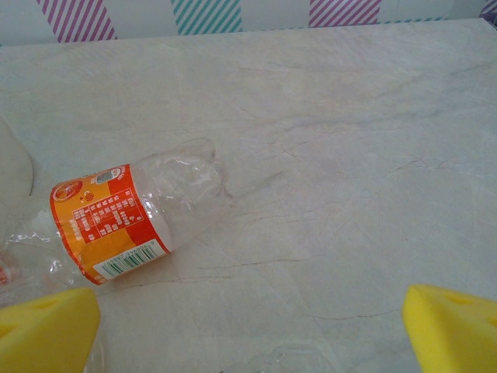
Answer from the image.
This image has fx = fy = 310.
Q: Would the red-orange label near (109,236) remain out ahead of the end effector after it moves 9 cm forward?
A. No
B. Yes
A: A
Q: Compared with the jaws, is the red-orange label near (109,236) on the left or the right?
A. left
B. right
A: A
